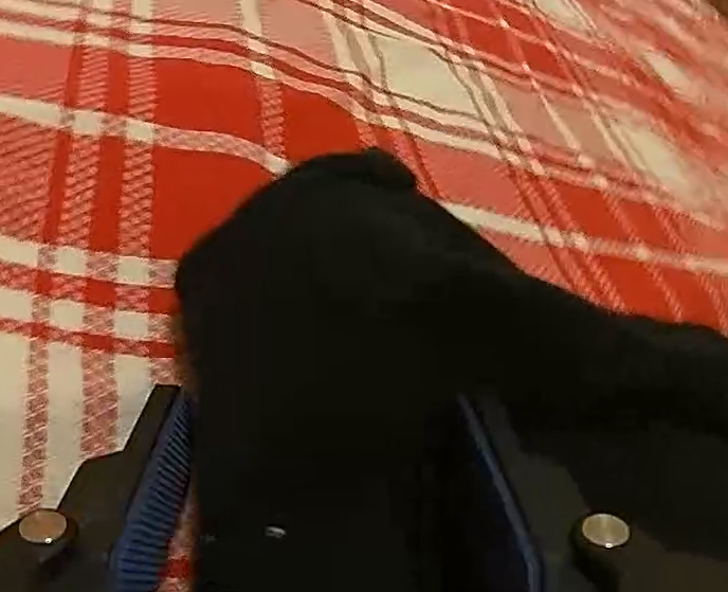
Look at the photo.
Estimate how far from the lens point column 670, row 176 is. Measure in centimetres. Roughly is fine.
34
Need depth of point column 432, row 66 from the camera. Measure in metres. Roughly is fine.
0.28
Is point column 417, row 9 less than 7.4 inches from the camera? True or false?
False.
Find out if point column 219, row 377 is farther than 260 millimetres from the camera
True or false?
False.
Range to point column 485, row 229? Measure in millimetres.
219
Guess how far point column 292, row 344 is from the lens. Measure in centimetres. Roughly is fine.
12
